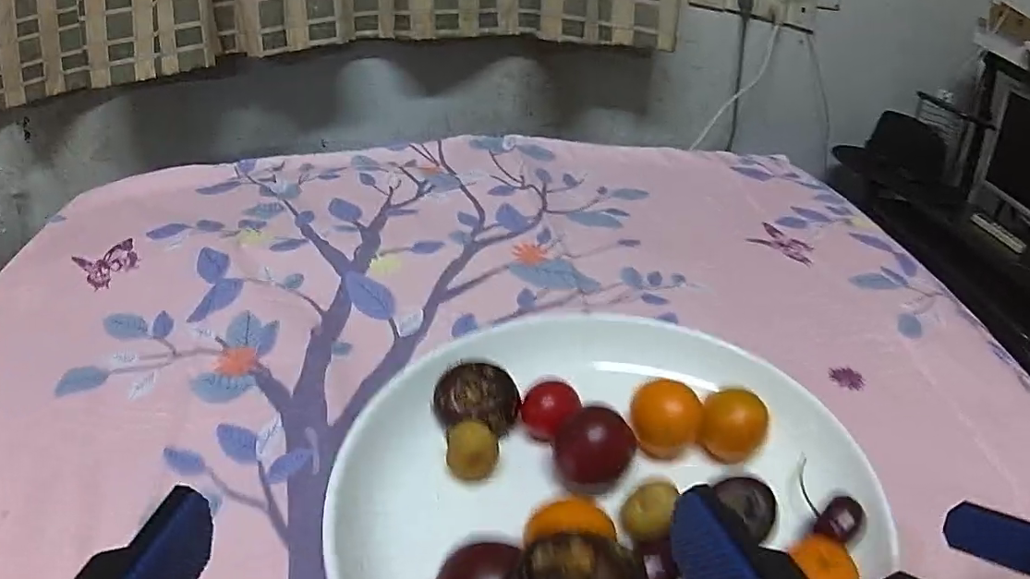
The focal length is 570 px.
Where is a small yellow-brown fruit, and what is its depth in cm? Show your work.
Position in the image: (472, 450)
Endpoints: (472, 420), (472, 482)
Size in pixels = 482 - 420 = 62 px
Physical size ≈ 2.9 cm
Depth = focal length × physical size / size in pixels = 570 × 2.9 / 62 = 26.7 cm
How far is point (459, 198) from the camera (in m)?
0.504
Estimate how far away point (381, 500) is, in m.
0.239
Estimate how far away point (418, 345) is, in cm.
34.8
